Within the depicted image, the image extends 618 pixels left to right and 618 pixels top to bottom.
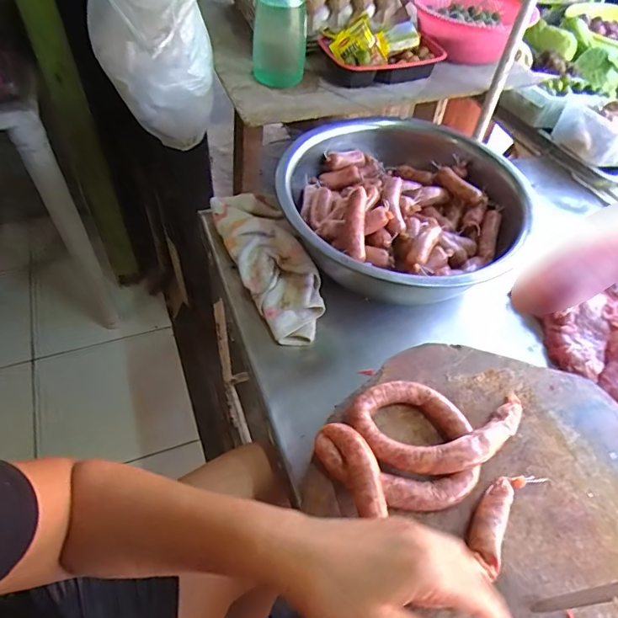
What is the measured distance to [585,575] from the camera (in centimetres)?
41.3

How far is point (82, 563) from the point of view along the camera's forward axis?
1.186 feet

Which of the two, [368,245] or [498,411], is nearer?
[498,411]

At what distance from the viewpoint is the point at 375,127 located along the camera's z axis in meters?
0.797

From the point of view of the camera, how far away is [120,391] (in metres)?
1.422

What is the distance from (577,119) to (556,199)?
16.7 centimetres

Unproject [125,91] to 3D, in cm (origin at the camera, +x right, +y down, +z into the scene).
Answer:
(-30.2, -35.8, 78.0)

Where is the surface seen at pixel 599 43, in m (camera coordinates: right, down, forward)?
(0.683, -0.626, 1.118)

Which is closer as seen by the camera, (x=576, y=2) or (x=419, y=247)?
(x=419, y=247)

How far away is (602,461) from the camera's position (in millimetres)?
478

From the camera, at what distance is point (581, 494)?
0.458 metres

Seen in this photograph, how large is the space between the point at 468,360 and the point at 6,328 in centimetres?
135.1

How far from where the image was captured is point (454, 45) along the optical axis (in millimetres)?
879

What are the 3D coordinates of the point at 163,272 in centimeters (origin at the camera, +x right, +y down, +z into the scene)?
(-42.2, -10.6, 137.9)

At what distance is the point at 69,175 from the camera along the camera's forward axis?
1212 millimetres

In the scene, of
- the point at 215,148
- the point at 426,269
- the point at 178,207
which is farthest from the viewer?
the point at 215,148

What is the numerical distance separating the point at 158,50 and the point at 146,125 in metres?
0.169

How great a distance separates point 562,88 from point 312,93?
0.623 m

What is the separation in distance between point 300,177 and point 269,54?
27.4cm

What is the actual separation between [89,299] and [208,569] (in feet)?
4.106

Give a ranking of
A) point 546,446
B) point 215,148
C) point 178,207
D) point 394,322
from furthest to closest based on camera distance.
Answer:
1. point 215,148
2. point 178,207
3. point 394,322
4. point 546,446

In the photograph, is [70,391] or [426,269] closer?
[426,269]

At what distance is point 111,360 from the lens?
139.0 cm
